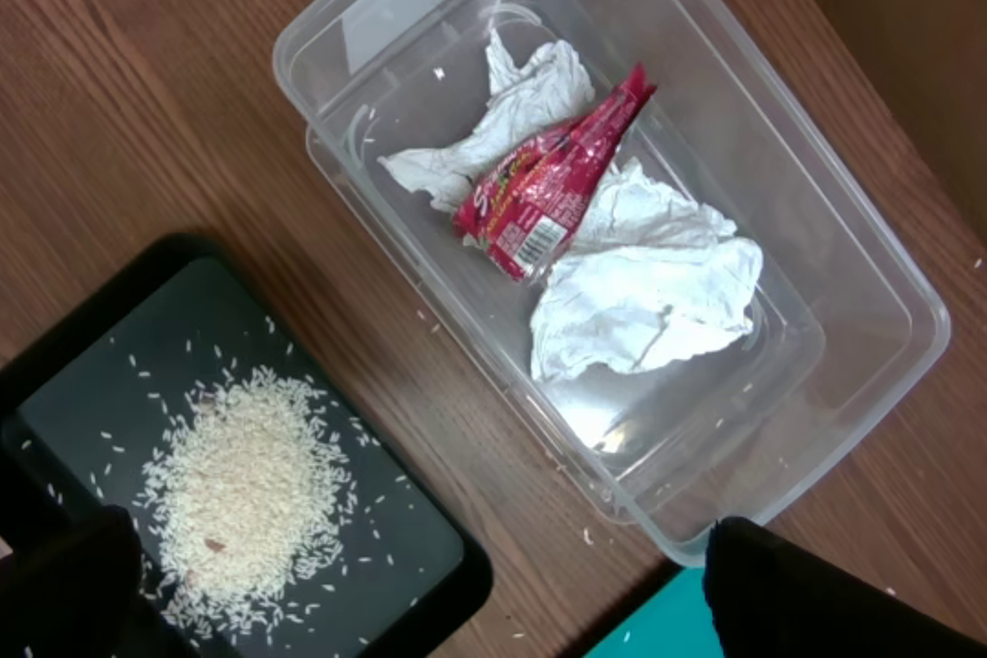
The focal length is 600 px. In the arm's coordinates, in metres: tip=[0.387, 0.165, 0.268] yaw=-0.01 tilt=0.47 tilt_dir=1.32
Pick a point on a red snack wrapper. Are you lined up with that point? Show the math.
Red snack wrapper: pixel (522, 211)
Where the gripper would land: (369, 385)
Gap right in the image ~ 0.086 m
Gap up in the image ~ 0.103 m
Image right, in the arm's axes = (cos(yaw), sin(yaw)) = (cos(-0.01), sin(-0.01)) = (1.000, -0.010)
Image up, in the arm's axes = (-sin(yaw), cos(yaw)) = (0.010, 1.000)
Move = gap right * image right + gap up * image up = 0.086 * (1.000, -0.010) + 0.103 * (0.010, 1.000) = (0.087, 0.102) m
New position = tip + move = (0.387, 0.165) + (0.087, 0.102) = (0.474, 0.267) m
Distance to move = sqrt(0.087**2 + 0.102**2) = 0.134 m
Lined up (within 0.02 m)? 0.134 >= 0.02, so no
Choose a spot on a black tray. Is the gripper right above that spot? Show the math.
Black tray: pixel (22, 444)
Where the gripper would land: (369, 385)
Gap right in the image ~ -0.202 m
Gap up in the image ~ -0.035 m
Image right, in the arm's axes = (cos(yaw), sin(yaw)) = (cos(-0.01), sin(-0.01)) = (1.000, -0.010)
Image up, in the arm's axes = (-sin(yaw), cos(yaw)) = (0.010, 1.000)
Move = gap right * image right + gap up * image up = -0.202 * (1.000, -0.010) + (-0.035) * (0.010, 1.000) = (-0.202, -0.033) m
New position = tip + move = (0.387, 0.165) + (-0.202, -0.033) = (0.185, 0.132) m
Distance to move = sqrt((-0.202)**2 + (-0.033)**2) = 0.205 m
Lined up (within 0.02 m)? 0.205 >= 0.02, so no
